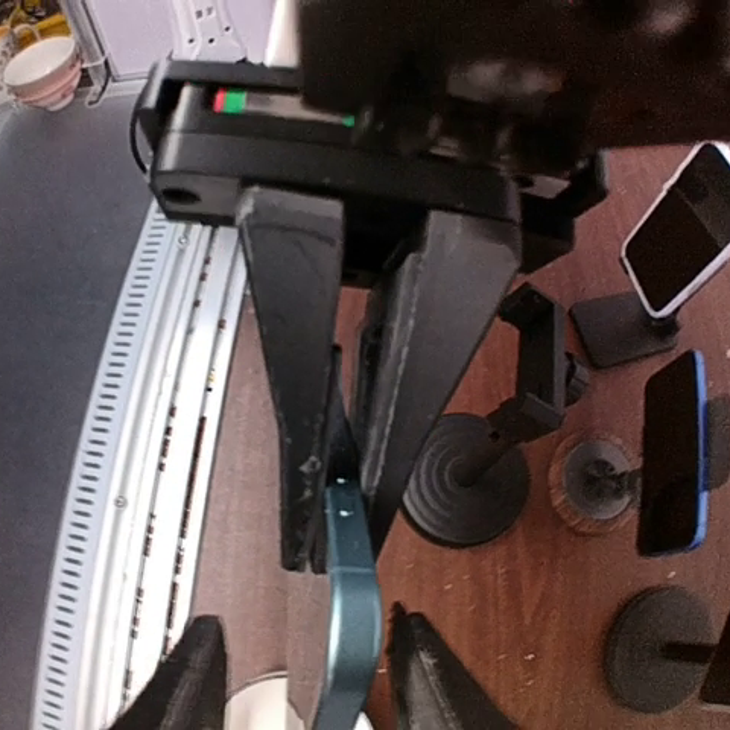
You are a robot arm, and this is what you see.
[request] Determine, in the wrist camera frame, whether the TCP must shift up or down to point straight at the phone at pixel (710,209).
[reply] Up.
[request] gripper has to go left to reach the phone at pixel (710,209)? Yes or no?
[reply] No.
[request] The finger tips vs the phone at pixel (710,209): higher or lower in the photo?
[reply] Lower.
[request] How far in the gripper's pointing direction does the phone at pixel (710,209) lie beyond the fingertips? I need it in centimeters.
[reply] Around 23.6 cm.
